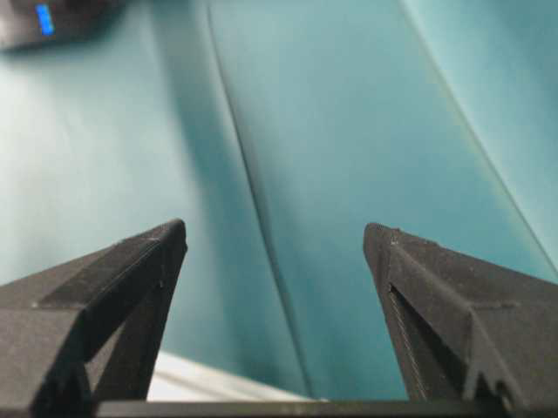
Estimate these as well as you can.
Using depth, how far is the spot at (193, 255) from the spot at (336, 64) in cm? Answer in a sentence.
The spot at (336, 64) lies at a distance from the spot at (193, 255) of about 24.4 cm.
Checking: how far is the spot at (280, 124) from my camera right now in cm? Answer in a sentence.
The distance from the camera to the spot at (280, 124) is 52.4 cm.
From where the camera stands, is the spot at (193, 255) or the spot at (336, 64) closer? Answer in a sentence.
Of the spot at (193, 255) and the spot at (336, 64), the one in front from the camera's view is the spot at (193, 255).
